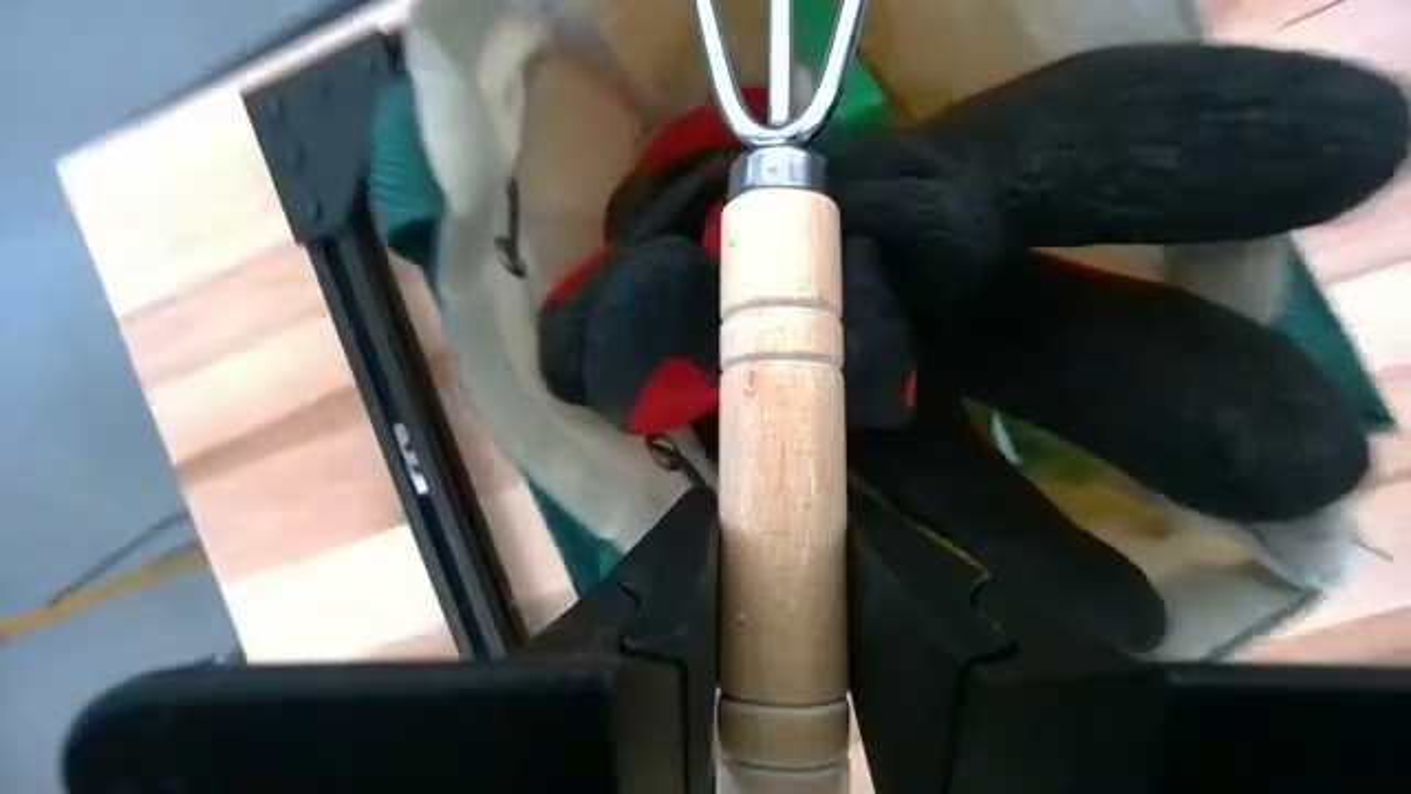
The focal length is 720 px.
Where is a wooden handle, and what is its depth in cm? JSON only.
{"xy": [781, 265], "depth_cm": 9.5}
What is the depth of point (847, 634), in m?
0.088
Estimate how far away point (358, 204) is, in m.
0.270
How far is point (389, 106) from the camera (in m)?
0.131
